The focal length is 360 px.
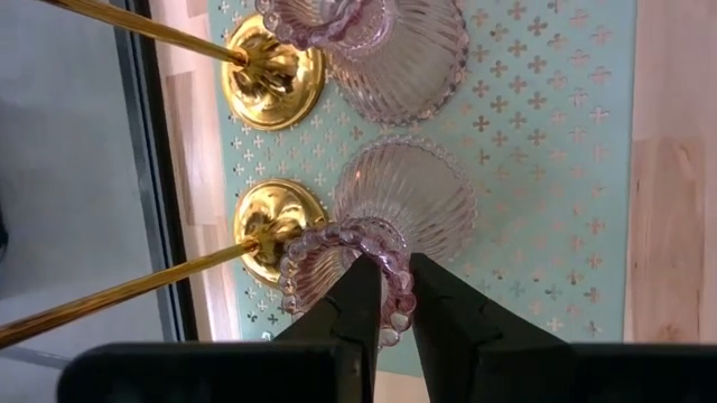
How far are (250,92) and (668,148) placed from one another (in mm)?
328

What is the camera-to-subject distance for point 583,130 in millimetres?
195

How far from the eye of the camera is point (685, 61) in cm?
28.8

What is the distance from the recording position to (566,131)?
0.199m

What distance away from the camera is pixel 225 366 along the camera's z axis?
0.116ft

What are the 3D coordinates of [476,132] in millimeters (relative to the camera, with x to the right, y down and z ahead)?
(68, -43, 214)

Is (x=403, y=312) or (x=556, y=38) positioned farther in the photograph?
(x=556, y=38)

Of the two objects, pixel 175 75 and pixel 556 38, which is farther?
pixel 175 75

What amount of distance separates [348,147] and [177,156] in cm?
33.1

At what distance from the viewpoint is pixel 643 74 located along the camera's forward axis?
0.298 metres

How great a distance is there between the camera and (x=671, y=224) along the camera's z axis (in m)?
0.294

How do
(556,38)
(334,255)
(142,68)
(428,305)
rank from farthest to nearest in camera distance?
(142,68) → (556,38) → (334,255) → (428,305)

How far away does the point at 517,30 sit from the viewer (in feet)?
0.662

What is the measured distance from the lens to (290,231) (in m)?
0.216

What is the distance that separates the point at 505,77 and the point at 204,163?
381 millimetres

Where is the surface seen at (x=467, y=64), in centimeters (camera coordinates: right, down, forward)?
(6.2, -8.2, 21.0)

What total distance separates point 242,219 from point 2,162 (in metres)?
2.308

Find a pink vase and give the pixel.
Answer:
[385, 218]
